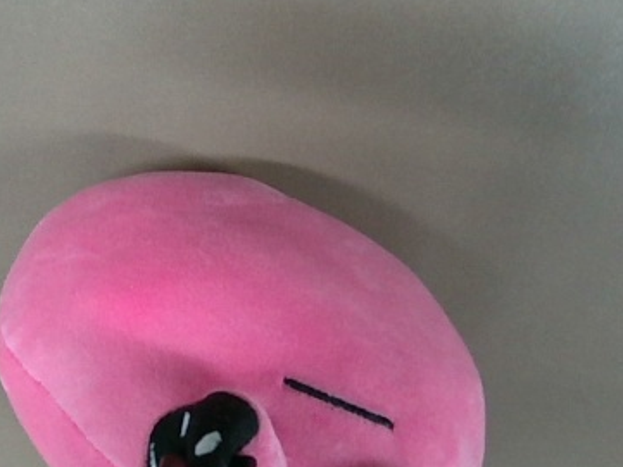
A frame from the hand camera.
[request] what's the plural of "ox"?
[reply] Oxen
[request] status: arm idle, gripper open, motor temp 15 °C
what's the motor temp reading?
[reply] The motor temp is 15 °C.
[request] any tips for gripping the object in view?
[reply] It looks soft and squishy, so close slowly around the body with light force and let it compress.
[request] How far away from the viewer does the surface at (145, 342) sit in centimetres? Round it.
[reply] 18cm or so.
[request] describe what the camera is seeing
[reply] A pink plush toy with a stitched black line and a shiny-looking black patch lies on a plain grey-brown surface, partly cut off by the frame.
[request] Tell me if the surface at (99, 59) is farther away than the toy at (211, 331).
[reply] Yes
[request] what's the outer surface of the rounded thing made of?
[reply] Soft, fuzzy plush fabric
